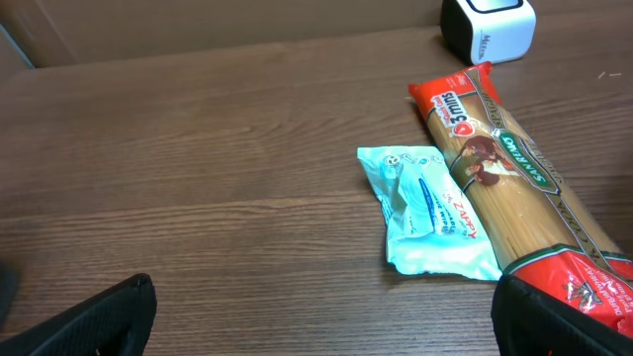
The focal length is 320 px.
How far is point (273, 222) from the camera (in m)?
0.290
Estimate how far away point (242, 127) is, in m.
0.402
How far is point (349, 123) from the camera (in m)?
0.385
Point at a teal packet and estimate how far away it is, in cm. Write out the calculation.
Pixel: (438, 241)
Endpoints: (387, 225), (468, 202)
Size in pixels = √((468 - 387)² + (225 - 202)²) = 84 px
True size ≈ 6.5 cm
Depth = focal length × true size / size in pixels = 320 × 6.5 / 84 = 24.8 cm
